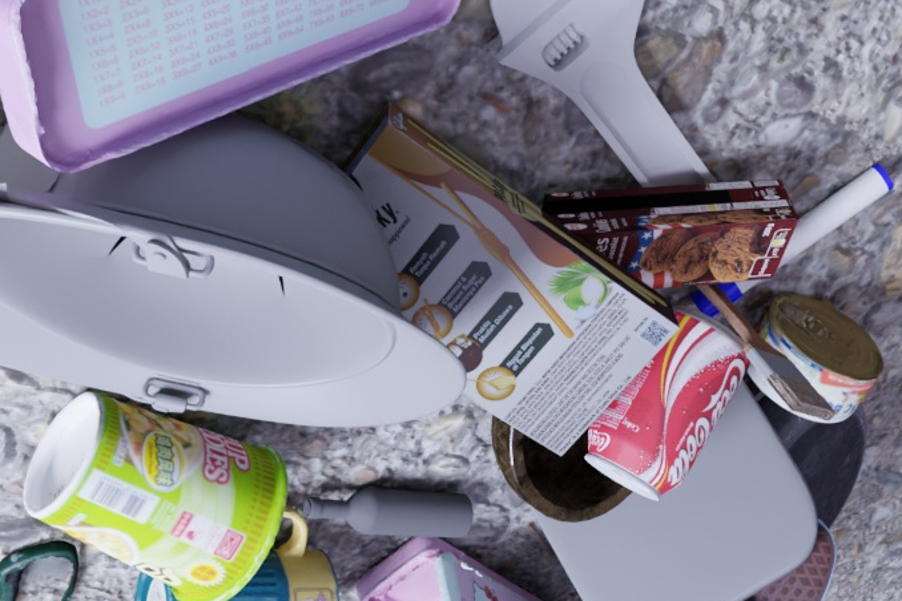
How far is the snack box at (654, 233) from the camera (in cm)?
69.3
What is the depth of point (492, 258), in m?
0.624
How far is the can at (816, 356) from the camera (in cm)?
80.5
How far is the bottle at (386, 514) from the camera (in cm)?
78.8
